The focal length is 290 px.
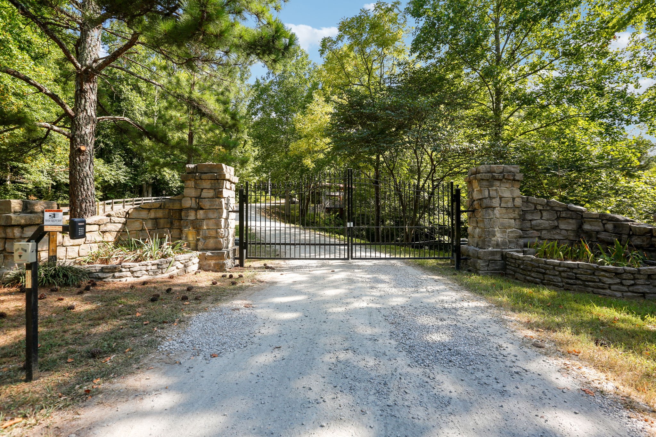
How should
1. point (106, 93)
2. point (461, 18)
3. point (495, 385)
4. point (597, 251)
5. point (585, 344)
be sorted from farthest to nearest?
1. point (461, 18)
2. point (106, 93)
3. point (597, 251)
4. point (585, 344)
5. point (495, 385)

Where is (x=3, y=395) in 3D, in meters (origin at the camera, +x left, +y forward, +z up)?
(2.29, 2.05, -1.25)

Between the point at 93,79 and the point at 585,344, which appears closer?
the point at 585,344

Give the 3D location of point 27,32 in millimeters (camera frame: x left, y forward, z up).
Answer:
(12497, 12094, 7758)

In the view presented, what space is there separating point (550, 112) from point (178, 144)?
12.8 meters

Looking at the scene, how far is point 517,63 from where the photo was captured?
11281mm

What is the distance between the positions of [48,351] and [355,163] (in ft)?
39.0

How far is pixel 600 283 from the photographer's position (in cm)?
469

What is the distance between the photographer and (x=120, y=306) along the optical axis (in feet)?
12.7

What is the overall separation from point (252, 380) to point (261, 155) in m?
21.2

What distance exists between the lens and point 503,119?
10.8 metres

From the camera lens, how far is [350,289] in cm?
518

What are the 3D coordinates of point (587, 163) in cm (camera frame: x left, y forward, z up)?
(-788, 883, 166)

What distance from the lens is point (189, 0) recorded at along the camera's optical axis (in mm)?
4398

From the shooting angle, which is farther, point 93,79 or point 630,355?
point 93,79

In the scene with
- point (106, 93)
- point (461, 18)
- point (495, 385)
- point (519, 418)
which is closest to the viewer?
point (519, 418)

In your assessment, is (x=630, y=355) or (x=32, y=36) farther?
(x=32, y=36)

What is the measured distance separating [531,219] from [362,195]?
7946 mm

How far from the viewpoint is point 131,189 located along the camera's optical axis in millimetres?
21016

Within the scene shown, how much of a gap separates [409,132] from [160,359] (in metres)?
9.59

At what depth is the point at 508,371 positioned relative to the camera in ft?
8.53

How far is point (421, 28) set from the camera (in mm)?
11242

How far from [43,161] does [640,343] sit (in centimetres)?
1941
